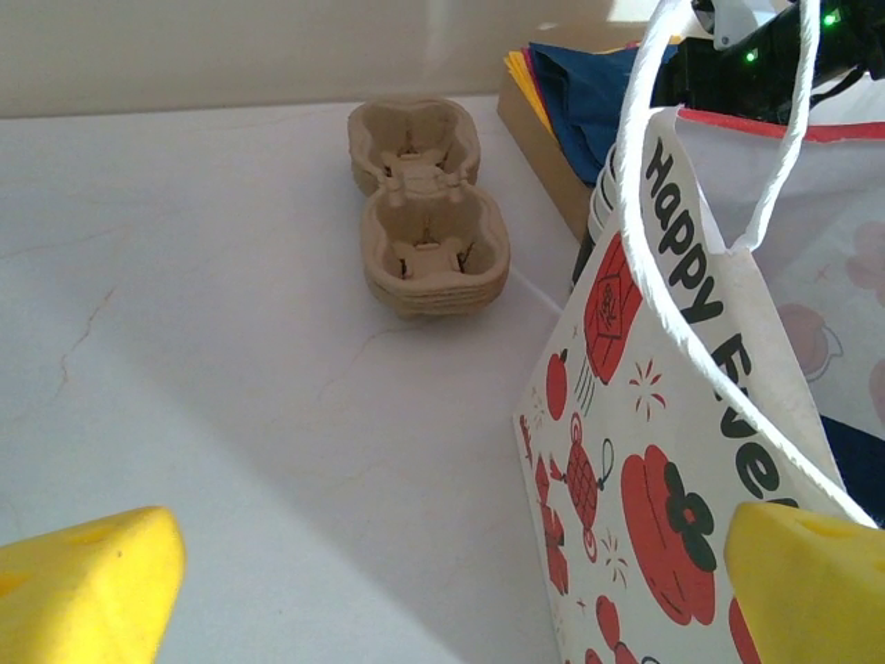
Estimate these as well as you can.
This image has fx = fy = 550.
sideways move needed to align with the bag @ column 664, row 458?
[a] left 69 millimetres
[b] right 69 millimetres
[b]
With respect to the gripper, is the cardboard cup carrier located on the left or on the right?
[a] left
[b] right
[a]
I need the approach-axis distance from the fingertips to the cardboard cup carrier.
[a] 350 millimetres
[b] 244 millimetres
[a]
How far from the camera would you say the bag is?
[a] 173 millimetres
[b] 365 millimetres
[a]
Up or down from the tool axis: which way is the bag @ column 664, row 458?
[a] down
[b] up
[a]
